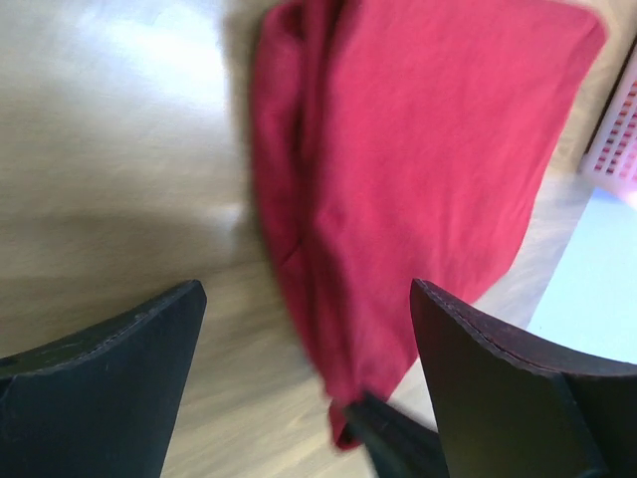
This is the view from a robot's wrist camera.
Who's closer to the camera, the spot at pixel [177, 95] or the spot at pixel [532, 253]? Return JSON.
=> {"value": "spot at pixel [177, 95]"}
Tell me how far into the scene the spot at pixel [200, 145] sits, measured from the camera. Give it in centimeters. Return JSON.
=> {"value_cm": 13.0}
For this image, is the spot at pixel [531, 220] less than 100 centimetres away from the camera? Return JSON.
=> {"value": true}
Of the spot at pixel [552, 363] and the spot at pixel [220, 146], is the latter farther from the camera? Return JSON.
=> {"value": true}
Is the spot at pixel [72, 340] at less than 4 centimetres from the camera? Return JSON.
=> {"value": false}
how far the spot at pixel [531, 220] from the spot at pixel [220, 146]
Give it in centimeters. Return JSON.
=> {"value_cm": 40.9}
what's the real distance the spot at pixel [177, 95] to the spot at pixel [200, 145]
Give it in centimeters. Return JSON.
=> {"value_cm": 1.8}
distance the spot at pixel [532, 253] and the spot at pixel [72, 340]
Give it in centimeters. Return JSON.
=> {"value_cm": 53.1}
